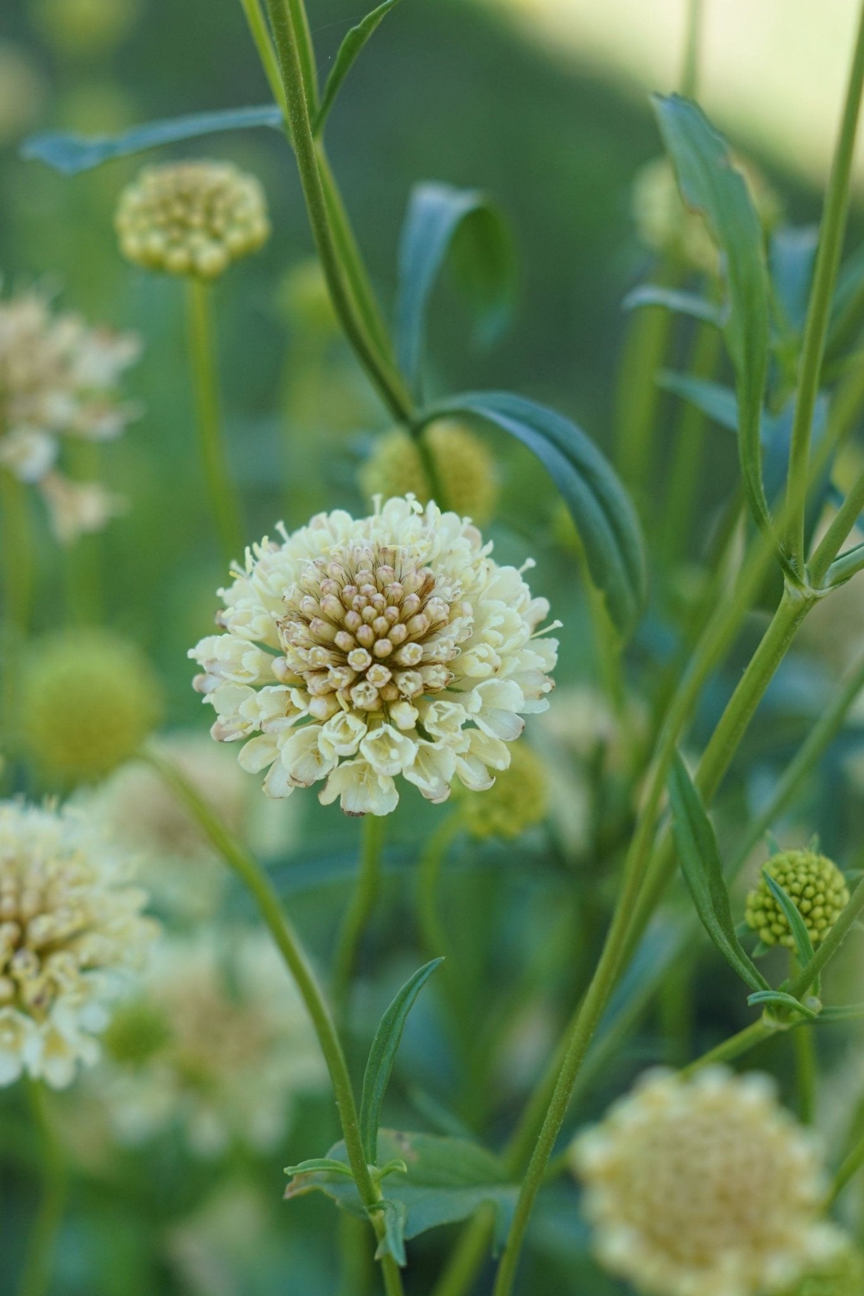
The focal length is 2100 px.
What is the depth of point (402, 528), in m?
0.30
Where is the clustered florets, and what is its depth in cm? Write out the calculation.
Position in the image: (376, 657)
Opposite edges: (197, 678), (554, 641)
Apparent size = √((554 - 197)² + (678 - 641)²) = 359 px
Physical size ≈ 4.9 cm
Depth = focal length · physical size / apparent size = 2100 · 4.9 / 359 = 28.7 cm
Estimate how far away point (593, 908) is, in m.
0.40
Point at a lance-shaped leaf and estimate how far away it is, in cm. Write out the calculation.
Position in the image: (740, 266)
Opposite edges: (678, 95), (767, 523)
Apparent size = √((767 - 678)² + (523 - 95)²) = 437 px
Physical size ≈ 6.0 cm
Depth = focal length · physical size / apparent size = 2100 · 6.0 / 437 = 28.8 cm
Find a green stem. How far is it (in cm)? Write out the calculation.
Position in the image: (212, 419)
Opposite edges: (192, 276), (231, 561)
Apparent size = √((231 - 192)² + (561 - 276)²) = 288 px
Physical size ≈ 5.2 cm
Depth = focal length · physical size / apparent size = 2100 · 5.2 / 288 = 37.9 cm
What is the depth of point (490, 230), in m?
0.39
